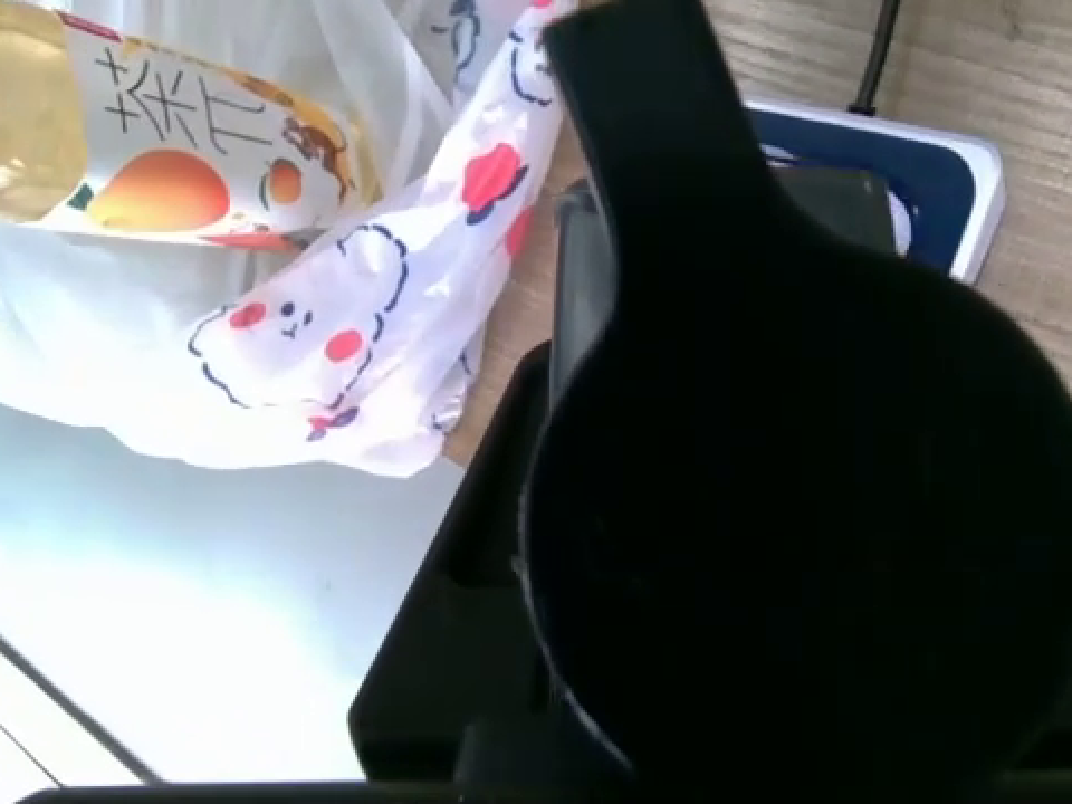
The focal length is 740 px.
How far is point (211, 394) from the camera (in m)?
0.28
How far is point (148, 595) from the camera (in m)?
1.50
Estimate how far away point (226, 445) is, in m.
0.31
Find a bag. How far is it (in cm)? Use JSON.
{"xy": [249, 360], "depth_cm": 27.7}
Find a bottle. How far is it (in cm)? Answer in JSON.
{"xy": [83, 132], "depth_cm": 22.1}
